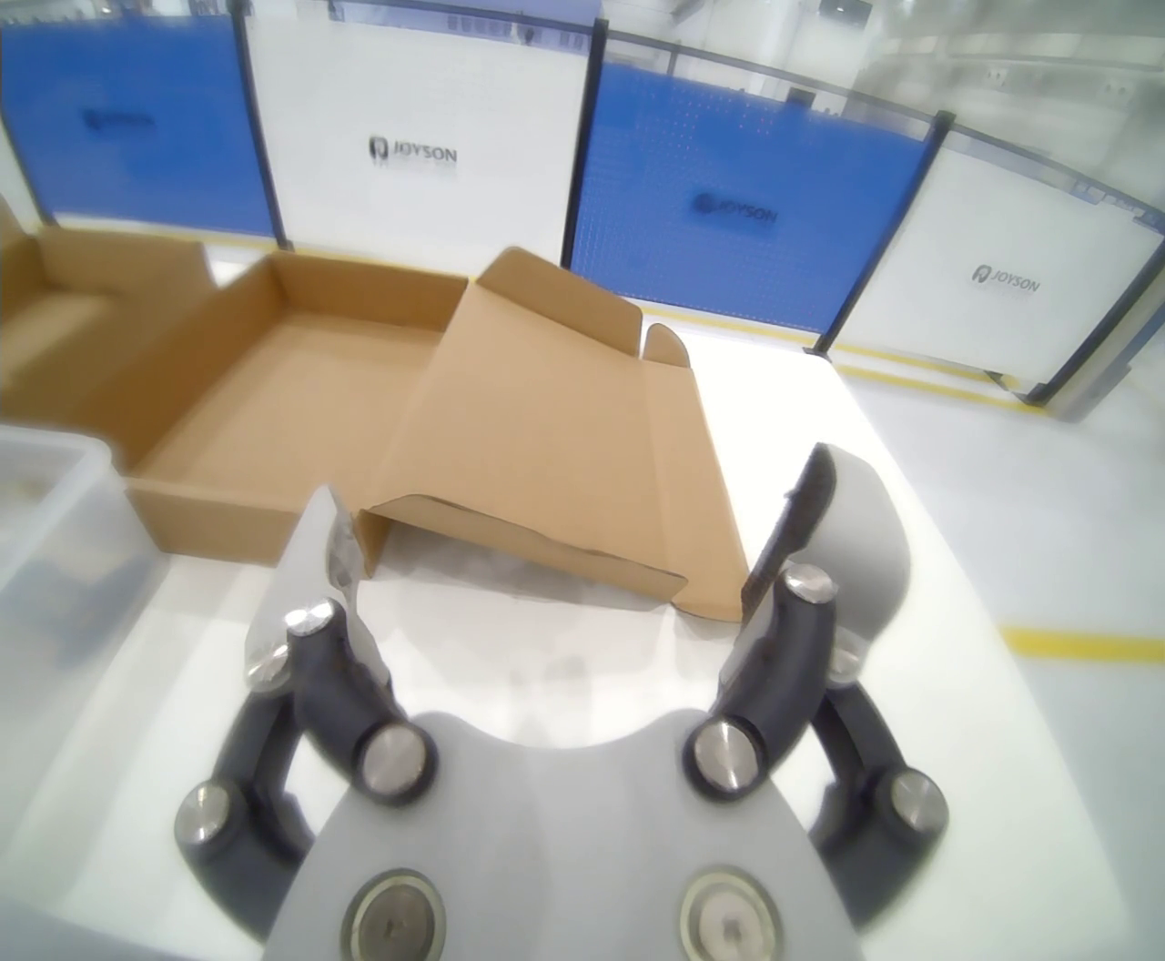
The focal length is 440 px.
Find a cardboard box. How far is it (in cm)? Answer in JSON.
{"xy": [503, 411], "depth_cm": 34.1}
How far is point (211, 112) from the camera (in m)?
1.861
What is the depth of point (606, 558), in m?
0.243
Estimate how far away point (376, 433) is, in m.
0.376
